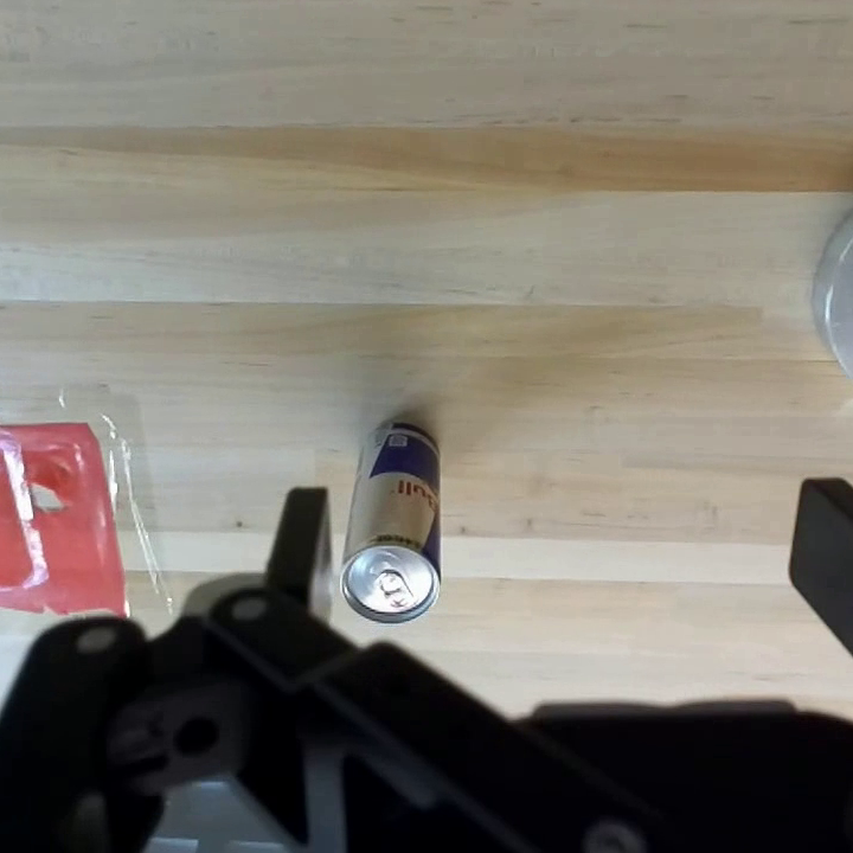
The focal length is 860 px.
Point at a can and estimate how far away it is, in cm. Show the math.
Position in the image: (387, 582)
Edge pixels: (348, 522), (438, 522)
Size in the image = 438 − 348 = 90 px
Physical size ≈ 4.9 cm
Depth = focal length × physical size ÷ size in the image = 860 × 4.9 ÷ 90 = 46.8 cm
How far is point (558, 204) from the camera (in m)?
0.487
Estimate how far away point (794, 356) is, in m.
0.522
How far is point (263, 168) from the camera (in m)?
0.484
